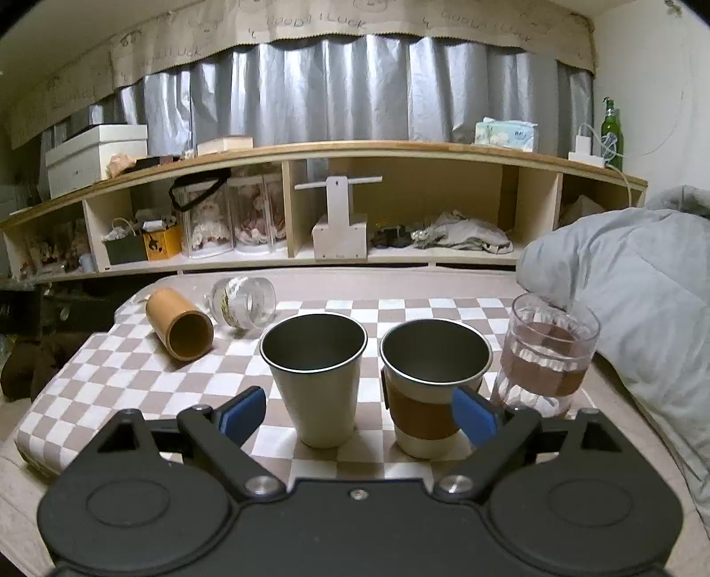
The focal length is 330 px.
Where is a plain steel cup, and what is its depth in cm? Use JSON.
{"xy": [316, 377], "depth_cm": 22.2}
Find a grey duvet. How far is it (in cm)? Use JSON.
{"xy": [644, 289], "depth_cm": 38.0}
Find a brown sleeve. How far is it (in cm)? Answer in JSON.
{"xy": [421, 417], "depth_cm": 22.9}
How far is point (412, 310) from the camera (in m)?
0.487
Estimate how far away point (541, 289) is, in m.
0.654
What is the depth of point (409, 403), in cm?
22.6
